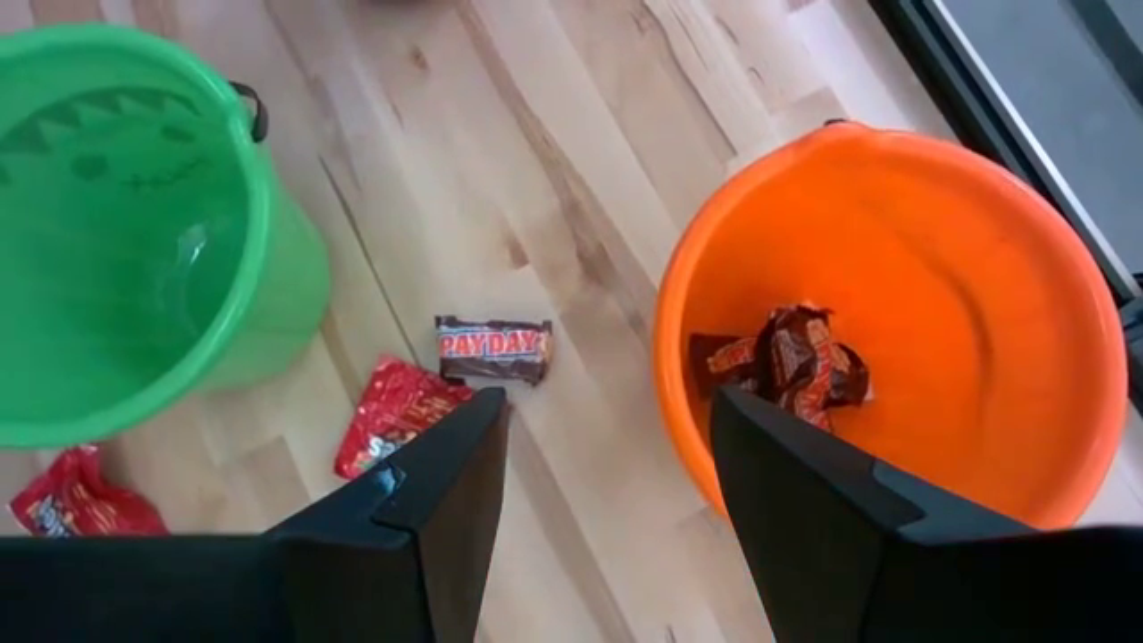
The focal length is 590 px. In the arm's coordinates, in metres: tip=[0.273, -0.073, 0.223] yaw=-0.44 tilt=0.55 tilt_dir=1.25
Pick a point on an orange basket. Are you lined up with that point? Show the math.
Orange basket: pixel (893, 306)
Where the gripper would land: (616, 426)
Gap right in the image: about 0.140 m
Gap up in the image: about 0.059 m
Image right, in the arm's axes = (cos(yaw), sin(yaw)) = (cos(-0.44), sin(-0.44)) = (0.905, -0.426)
Image up, in the arm's axes = (-sin(yaw), cos(yaw)) = (0.426, 0.905)
Move = gap right * image right + gap up * image up = 0.140 * (0.905, -0.426) + 0.059 * (0.426, 0.905) = (0.152, -0.006) m
Target = tip + move = (0.273, -0.073) + (0.152, -0.006) = (0.425, -0.079) m
Distance to move = sqrt(0.152^2 + (-0.006)^2) = 0.152 m
Lined up (within 0.02 m)? 0.152 >= 0.02, so no
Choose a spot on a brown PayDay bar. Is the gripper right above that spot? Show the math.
Brown PayDay bar: pixel (495, 349)
Where the gripper would land: (616, 426)
Gap right in the image: about -0.067 m
Gap up in the image: about 0.041 m
Image right, in the arm's axes = (cos(yaw), sin(yaw)) = (cos(-0.44), sin(-0.44)) = (0.905, -0.426)
Image up, in the arm's axes = (-sin(yaw), cos(yaw)) = (0.426, 0.905)
Move = gap right * image right + gap up * image up = -0.067 * (0.905, -0.426) + 0.041 * (0.426, 0.905) = (-0.043, 0.066) m
Target = tip + move = (0.273, -0.073) + (-0.043, 0.066) = (0.230, -0.007) m
Distance to move = sqrt((-0.043)^2 + 0.066^2) = 0.079 m
Lined up (within 0.02 m)? 0.079 >= 0.02, so no
